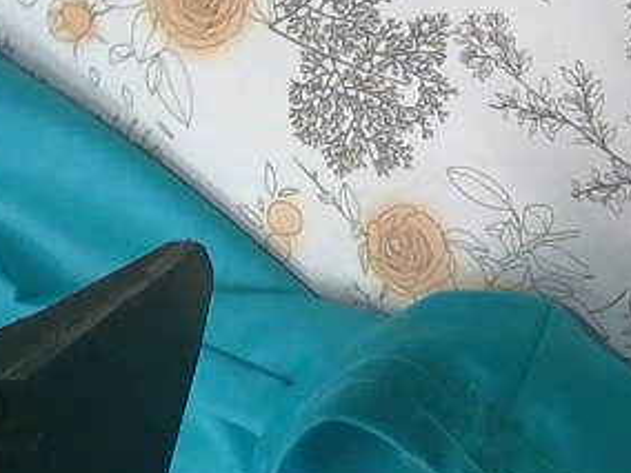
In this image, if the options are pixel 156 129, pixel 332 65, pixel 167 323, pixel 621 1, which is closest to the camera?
pixel 167 323

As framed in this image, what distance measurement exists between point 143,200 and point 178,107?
32 millimetres

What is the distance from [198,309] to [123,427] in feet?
0.113

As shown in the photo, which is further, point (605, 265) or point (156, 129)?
point (156, 129)

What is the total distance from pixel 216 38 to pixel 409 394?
138 mm

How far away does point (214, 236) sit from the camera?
0.283 meters

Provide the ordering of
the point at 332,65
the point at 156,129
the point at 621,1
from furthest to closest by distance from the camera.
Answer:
the point at 156,129 > the point at 332,65 > the point at 621,1

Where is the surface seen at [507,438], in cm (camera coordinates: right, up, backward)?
(4.3, -4.5, -19.5)

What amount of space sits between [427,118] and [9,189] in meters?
0.152

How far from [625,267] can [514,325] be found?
3.7 centimetres

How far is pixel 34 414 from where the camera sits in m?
0.096

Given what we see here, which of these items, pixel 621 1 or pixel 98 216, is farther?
pixel 98 216

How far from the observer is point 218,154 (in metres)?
0.285

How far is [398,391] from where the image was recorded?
19.3cm

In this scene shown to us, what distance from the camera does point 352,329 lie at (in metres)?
0.254

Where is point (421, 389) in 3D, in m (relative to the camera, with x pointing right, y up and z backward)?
(0.024, -0.034, -0.194)

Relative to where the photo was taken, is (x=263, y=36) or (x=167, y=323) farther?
(x=263, y=36)

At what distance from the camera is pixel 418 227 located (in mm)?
253

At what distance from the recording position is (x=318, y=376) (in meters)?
0.236

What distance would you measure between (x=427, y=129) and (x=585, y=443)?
96 millimetres

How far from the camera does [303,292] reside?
0.905ft

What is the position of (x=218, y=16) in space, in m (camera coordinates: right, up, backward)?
(-0.030, 0.069, -0.275)

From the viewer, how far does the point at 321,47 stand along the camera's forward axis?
25.8 cm
